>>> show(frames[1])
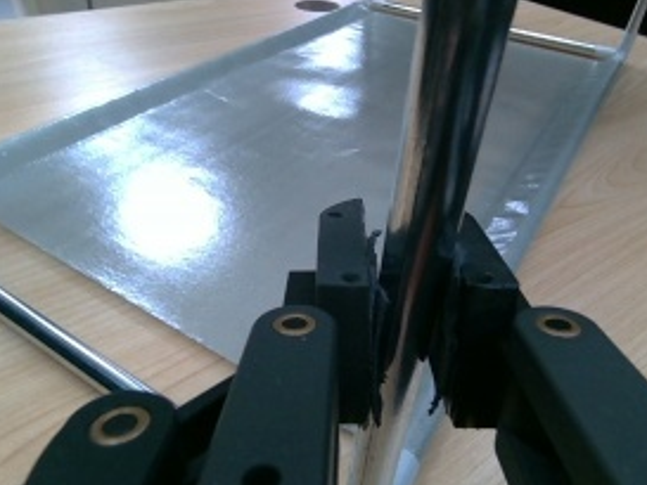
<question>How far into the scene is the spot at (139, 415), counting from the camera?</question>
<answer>I'd estimate 62 mm.</answer>
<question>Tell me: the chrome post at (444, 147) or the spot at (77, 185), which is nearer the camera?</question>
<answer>The chrome post at (444, 147), it seems.</answer>
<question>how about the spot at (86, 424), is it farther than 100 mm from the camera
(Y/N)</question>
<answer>N.</answer>
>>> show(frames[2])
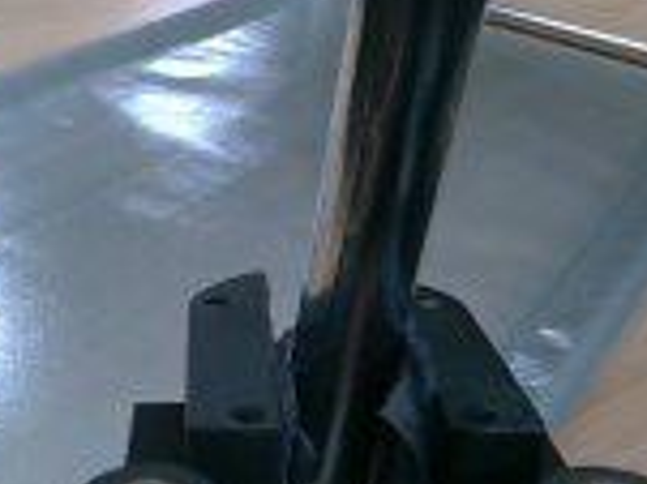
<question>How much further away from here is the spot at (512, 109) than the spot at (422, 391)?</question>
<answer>It's 359 mm deeper.</answer>
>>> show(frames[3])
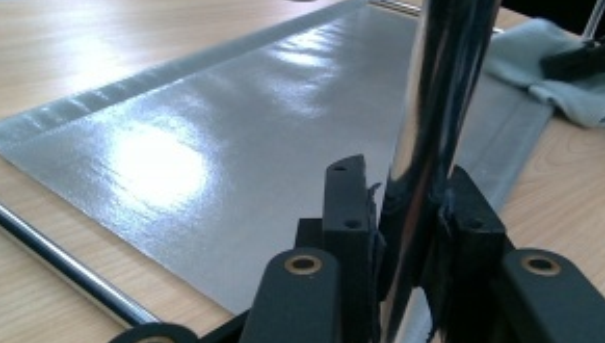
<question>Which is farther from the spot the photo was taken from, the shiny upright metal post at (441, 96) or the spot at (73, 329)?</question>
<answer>The spot at (73, 329), by depth.</answer>
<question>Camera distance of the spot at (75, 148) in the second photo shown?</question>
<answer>357 mm.</answer>
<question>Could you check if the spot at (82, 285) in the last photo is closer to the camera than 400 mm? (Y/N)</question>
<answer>Y.</answer>
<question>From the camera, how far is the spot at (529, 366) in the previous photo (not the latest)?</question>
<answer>The camera is 274 mm from the spot at (529, 366) in the previous photo (not the latest).</answer>
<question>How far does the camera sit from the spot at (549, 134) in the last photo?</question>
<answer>324 mm from the camera.</answer>
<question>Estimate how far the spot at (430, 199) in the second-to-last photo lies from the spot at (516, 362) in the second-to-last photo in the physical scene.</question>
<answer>Roughly 200 mm.</answer>
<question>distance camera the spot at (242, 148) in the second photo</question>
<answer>Somewhere near 375 mm.</answer>
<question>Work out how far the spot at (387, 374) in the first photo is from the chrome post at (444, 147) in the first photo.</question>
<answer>Around 44 mm.</answer>
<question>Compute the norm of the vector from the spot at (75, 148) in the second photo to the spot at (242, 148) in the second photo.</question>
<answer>It comes to 66 mm.</answer>
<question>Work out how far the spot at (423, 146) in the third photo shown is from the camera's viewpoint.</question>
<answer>About 78 mm from the camera.</answer>
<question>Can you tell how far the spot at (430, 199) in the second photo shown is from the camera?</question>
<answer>Looks like 86 mm.</answer>
